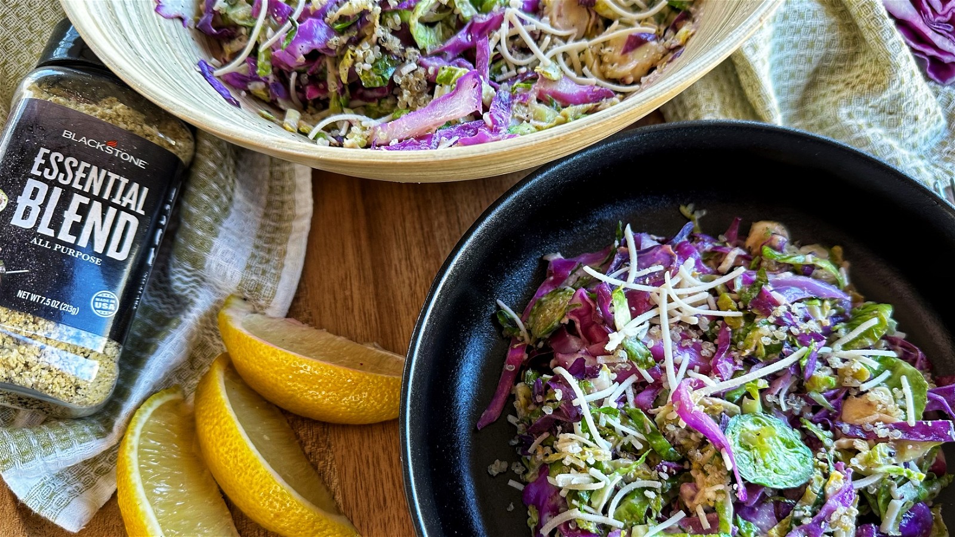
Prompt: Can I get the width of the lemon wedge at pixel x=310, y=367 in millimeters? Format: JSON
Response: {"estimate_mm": 33}

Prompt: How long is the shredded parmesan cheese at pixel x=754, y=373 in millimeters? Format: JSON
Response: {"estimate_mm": 42}

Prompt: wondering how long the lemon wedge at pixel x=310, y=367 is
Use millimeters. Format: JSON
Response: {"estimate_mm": 76}

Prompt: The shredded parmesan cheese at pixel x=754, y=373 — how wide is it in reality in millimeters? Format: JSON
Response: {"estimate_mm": 3}

